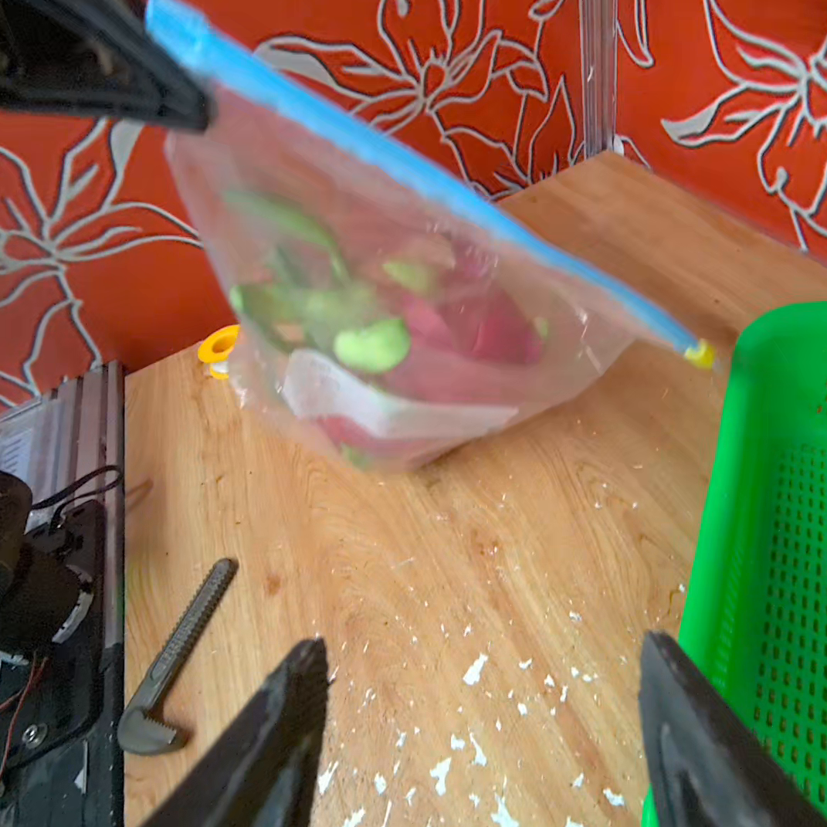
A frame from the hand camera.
Q: how far to strafe and how far to raise or lower to aim at the blue zip strip located at (194,42)
A: 10.5 cm left; 10.3 cm up
Q: Camera distance of the blue zip strip located at (194,42)?
A: approx. 18.4 cm
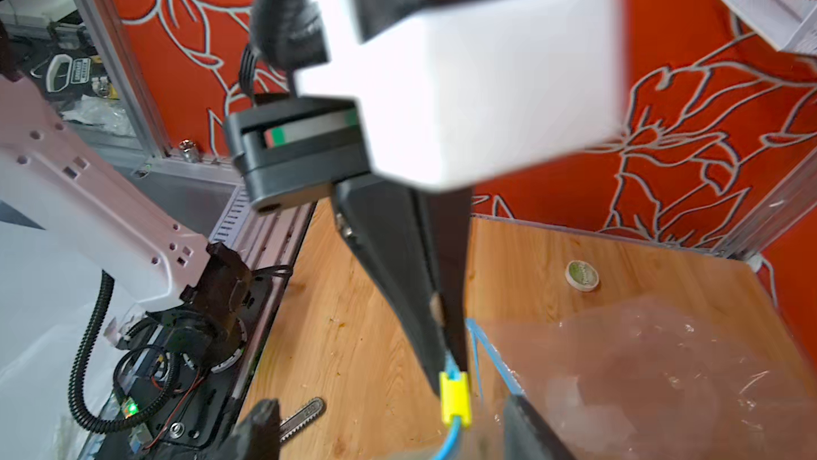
Q: Camera distance of the yellow zip slider located at (454,387)?
A: approx. 13.3 cm
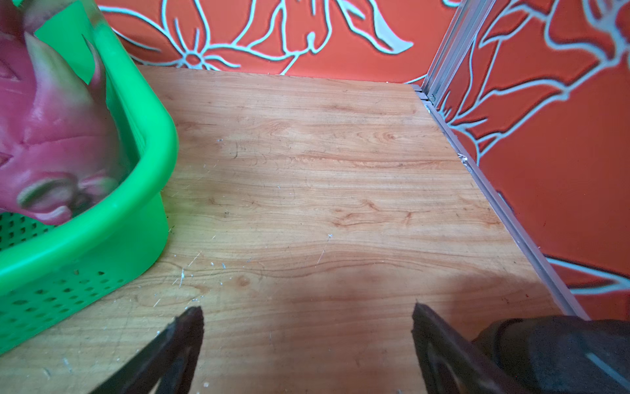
Q: Camera distance of the pink dragon fruit located at (62,167)?
A: approx. 14.7 cm
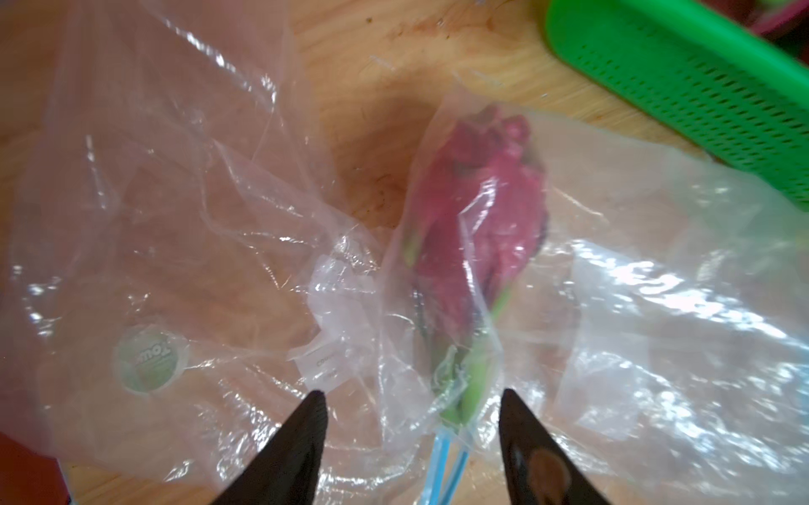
Q: Camera distance of the green basket located at (717,83)?
A: approx. 18.5 cm
